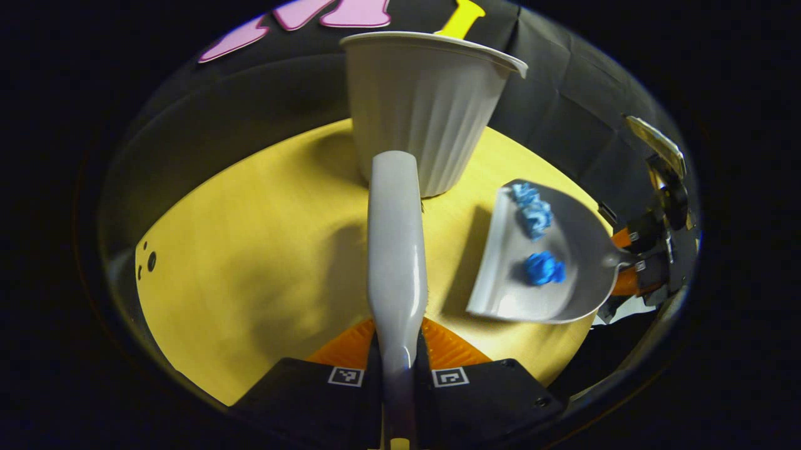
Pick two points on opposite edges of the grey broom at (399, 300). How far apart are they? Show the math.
Actual size ≈ 3.1 cm
Edges: (368, 300), (427, 300)
Size in the image = 427 − 368 = 59 px
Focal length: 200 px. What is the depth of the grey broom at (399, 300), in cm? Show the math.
Depth = focal length × actual size / size in the image = 200 × 3.1 / 59 = 10.5 cm
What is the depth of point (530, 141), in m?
0.45
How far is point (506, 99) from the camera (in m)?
0.34
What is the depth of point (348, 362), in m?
0.08
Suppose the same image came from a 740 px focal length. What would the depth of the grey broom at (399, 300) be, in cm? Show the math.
Depth = focal length × actual size / size in the image = 740 × 3.1 / 59 = 38.9 cm
